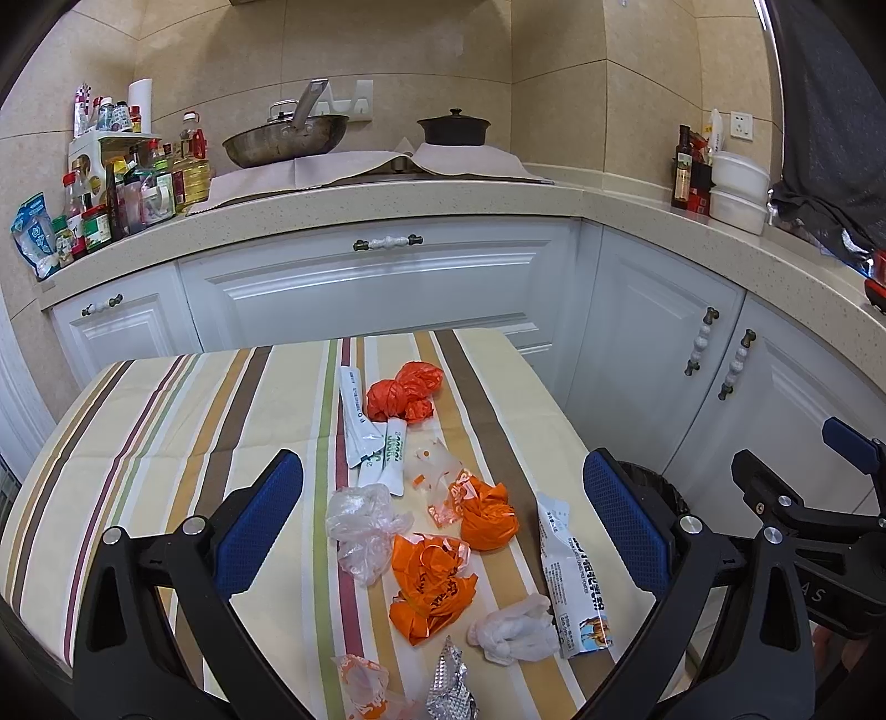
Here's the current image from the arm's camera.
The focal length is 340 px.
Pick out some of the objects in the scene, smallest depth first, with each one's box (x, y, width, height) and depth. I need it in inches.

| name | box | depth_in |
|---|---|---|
| white plastic bag | [467, 593, 92, 73] | 6.1 |
| orange plastic bag | [389, 533, 89, 112] | 6.9 |
| white snack wrapper | [537, 493, 75, 166] | 6.9 |
| orange plastic bag | [460, 475, 59, 76] | 8.6 |
| white plastic bag | [326, 484, 87, 102] | 8.6 |
| white snack wrapper | [378, 418, 29, 78] | 11.2 |
| white snack wrapper | [358, 423, 29, 64] | 11.6 |
| white snack wrapper | [339, 366, 46, 102] | 12.2 |
| orange plastic bag | [365, 361, 79, 63] | 13.5 |
| dark glass bottle | [671, 125, 21, 84] | 23.9 |
| black cooking pot | [418, 108, 73, 38] | 27.9 |

